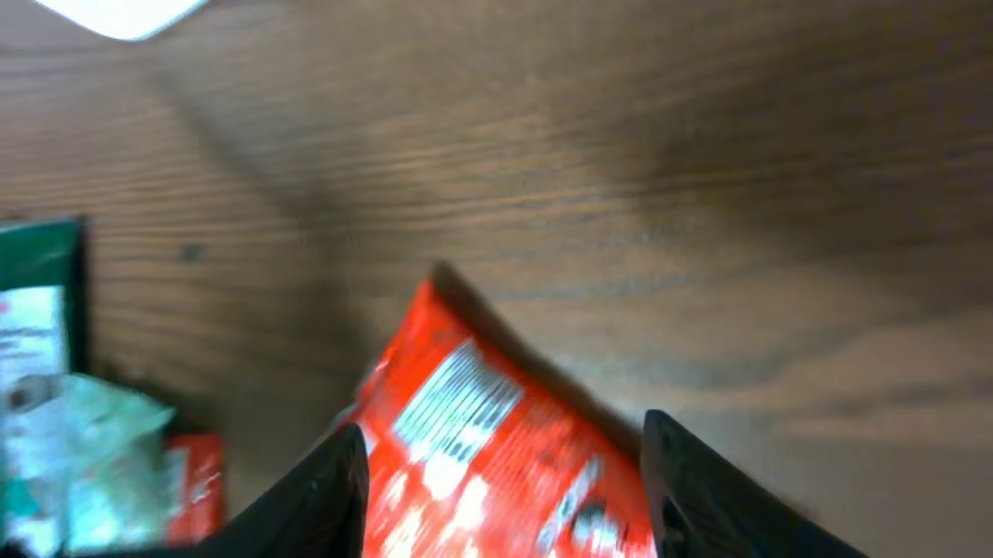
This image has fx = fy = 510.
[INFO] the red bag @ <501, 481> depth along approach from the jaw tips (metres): 0.059
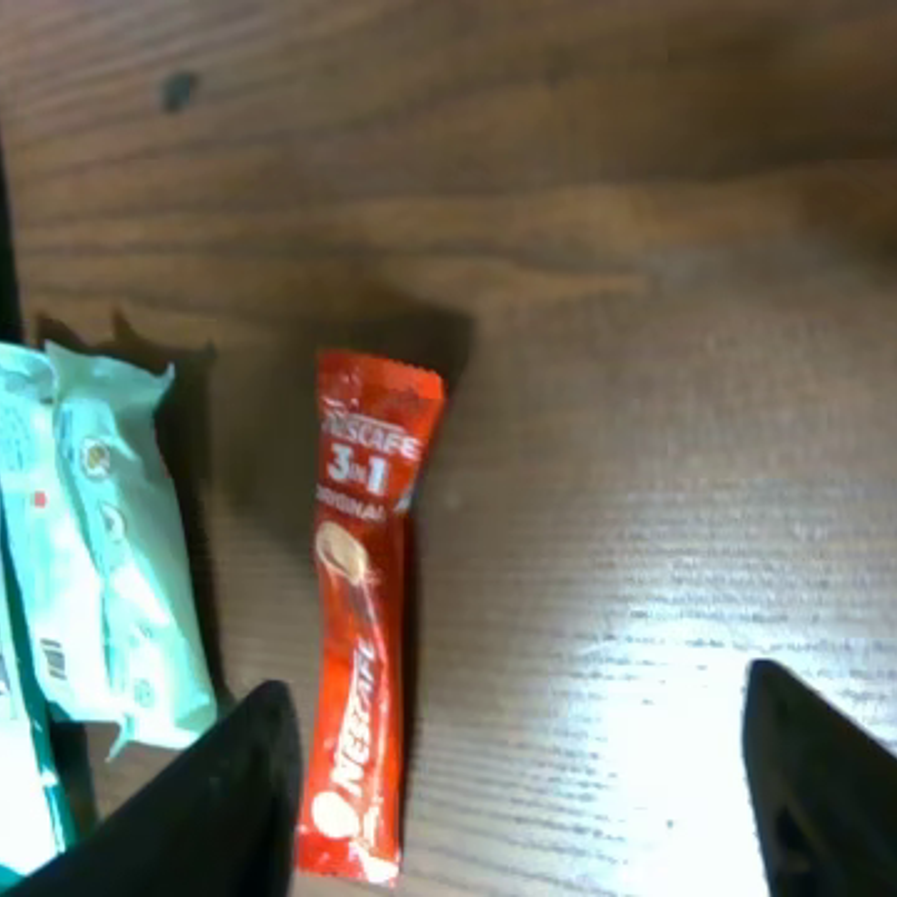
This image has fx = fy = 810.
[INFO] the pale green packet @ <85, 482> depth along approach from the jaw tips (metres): 0.134
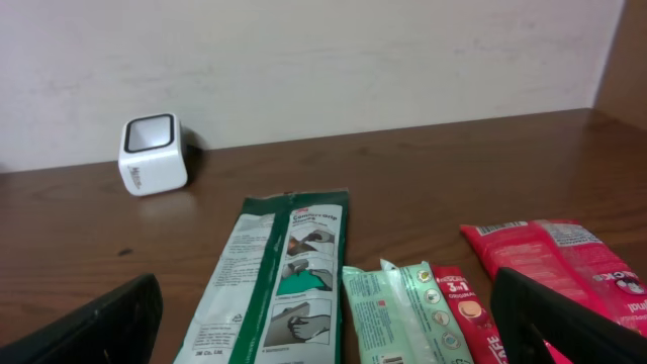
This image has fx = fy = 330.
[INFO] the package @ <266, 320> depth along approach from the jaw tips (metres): 0.123
